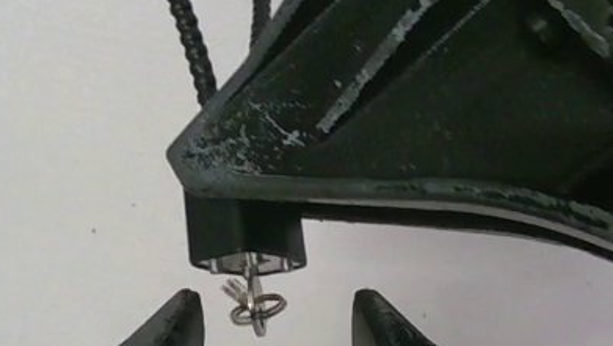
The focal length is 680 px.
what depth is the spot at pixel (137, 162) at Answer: The range from the camera to the spot at pixel (137, 162) is 32.4 centimetres.
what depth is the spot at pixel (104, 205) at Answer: The range from the camera to the spot at pixel (104, 205) is 31.4 centimetres.
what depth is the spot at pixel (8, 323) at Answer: The range from the camera to the spot at pixel (8, 323) is 29.0 centimetres.
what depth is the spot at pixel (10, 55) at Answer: The range from the camera to the spot at pixel (10, 55) is 29.2 centimetres.
